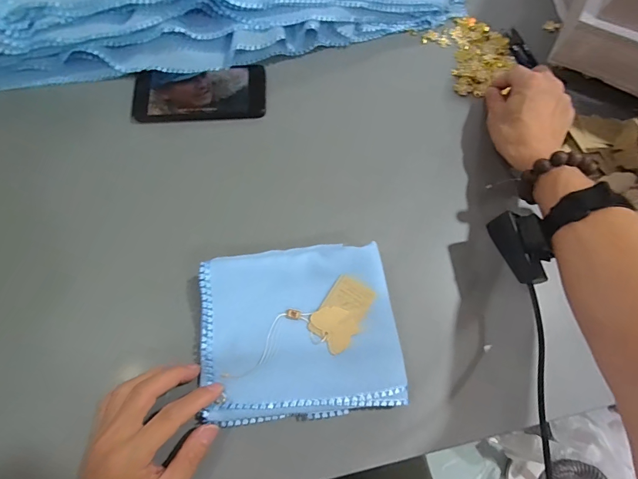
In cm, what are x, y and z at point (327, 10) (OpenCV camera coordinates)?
(1.1, -29.2, 45.7)

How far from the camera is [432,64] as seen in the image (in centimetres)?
49.1

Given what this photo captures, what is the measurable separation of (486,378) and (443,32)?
0.454 meters

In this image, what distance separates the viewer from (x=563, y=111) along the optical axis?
382mm

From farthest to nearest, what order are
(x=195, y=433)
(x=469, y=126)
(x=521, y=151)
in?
(x=469, y=126) > (x=521, y=151) > (x=195, y=433)

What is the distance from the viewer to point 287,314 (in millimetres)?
349

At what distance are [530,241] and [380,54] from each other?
1.079 feet

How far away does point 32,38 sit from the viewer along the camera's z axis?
1.392 ft

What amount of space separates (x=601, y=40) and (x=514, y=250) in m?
0.268

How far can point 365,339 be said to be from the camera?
1.116 feet

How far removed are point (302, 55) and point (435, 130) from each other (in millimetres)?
206

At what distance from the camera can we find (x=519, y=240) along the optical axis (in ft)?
1.097

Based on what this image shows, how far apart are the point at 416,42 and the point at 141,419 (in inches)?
21.72

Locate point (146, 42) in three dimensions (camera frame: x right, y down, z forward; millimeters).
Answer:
(-214, -245, 444)

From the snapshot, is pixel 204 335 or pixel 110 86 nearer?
pixel 204 335

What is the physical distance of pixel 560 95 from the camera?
378 mm

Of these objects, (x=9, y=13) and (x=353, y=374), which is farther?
(x=9, y=13)

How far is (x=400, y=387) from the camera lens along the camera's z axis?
0.330 meters

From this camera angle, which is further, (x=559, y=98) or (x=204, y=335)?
(x=559, y=98)

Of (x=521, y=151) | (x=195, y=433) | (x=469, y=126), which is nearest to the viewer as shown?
(x=195, y=433)

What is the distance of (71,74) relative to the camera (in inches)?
18.40

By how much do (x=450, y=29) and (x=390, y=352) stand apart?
45.2cm

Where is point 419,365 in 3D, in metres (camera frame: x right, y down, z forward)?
(0.101, 0.127, 0.361)
